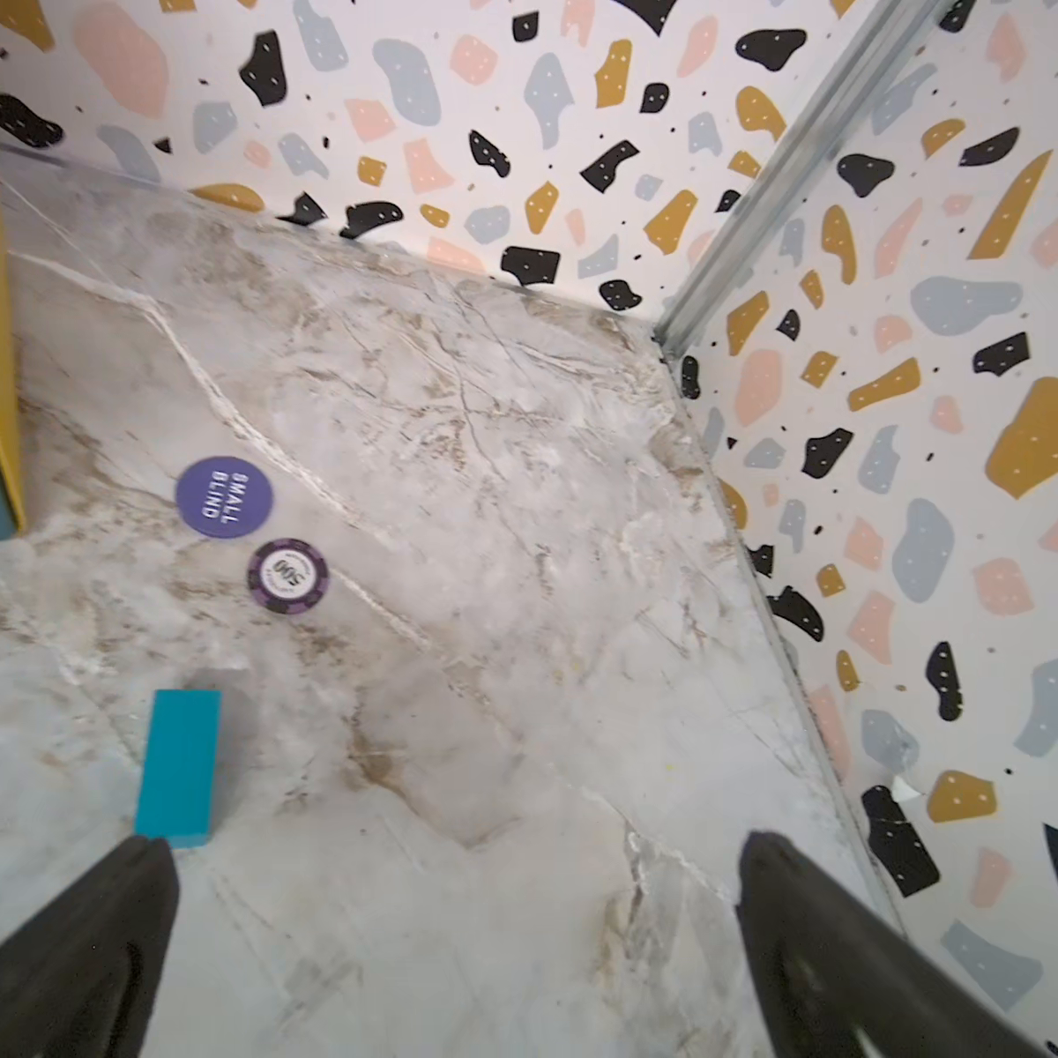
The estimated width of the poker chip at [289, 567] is 3.9 centimeters.
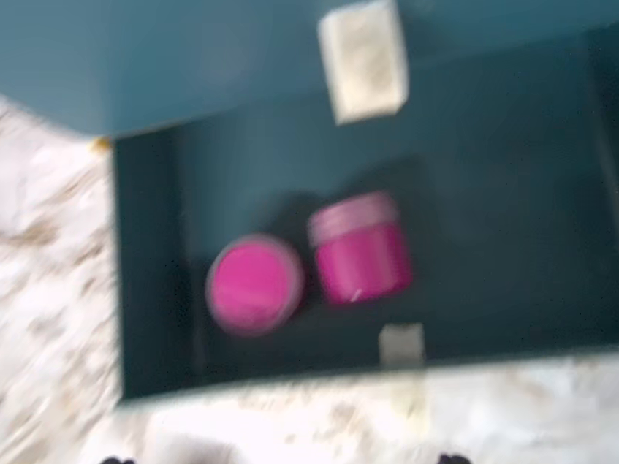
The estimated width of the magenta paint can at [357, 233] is 3.4 centimeters.
